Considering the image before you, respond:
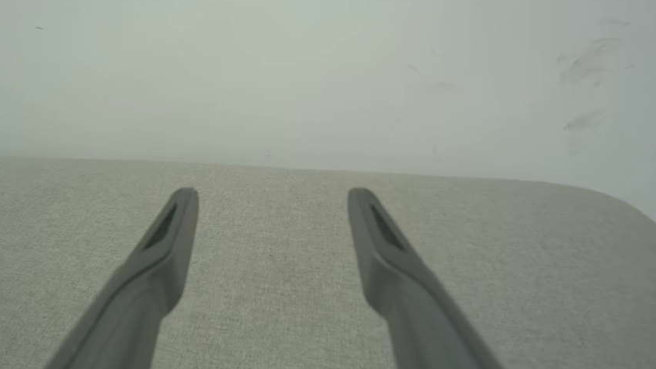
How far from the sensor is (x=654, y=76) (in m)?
0.584

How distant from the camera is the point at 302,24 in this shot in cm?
54.4

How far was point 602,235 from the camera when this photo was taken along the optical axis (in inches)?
16.07

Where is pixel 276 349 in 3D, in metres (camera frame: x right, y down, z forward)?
(-0.035, 0.112, 0.255)

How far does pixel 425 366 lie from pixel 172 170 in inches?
18.15

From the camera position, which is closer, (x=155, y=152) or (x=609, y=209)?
(x=609, y=209)

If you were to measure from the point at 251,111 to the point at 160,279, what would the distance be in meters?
0.560

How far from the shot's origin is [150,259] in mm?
77

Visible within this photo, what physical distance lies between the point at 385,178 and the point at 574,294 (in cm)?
21.8

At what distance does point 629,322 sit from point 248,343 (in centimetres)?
28.7

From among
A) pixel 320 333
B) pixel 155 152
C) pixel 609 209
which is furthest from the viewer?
pixel 155 152

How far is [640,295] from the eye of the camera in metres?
0.340

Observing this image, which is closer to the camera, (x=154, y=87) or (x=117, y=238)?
(x=117, y=238)

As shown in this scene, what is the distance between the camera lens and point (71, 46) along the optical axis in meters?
0.555

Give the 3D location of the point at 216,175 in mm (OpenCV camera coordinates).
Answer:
(-140, -11, 459)

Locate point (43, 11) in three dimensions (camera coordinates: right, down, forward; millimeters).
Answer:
(-452, -278, 527)

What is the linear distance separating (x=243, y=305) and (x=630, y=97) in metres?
0.632

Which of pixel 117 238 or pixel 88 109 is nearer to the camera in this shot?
pixel 117 238

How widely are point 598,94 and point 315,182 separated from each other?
0.447 meters

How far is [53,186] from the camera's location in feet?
1.343

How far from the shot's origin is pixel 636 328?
0.309m

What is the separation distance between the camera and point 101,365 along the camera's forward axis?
5.7 cm

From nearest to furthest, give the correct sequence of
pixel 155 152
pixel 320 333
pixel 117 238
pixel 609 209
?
pixel 320 333
pixel 117 238
pixel 609 209
pixel 155 152
